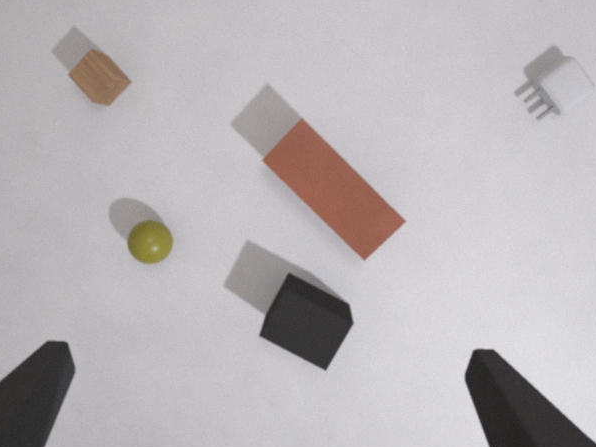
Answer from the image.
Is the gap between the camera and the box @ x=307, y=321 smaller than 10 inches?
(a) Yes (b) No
b
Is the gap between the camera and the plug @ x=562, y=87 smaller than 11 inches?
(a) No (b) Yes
a
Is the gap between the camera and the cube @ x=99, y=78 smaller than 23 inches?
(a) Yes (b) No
a
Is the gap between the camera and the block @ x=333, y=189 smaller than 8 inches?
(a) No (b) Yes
a
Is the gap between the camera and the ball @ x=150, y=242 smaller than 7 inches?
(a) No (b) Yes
a
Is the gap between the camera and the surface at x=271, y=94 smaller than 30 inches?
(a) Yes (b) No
a
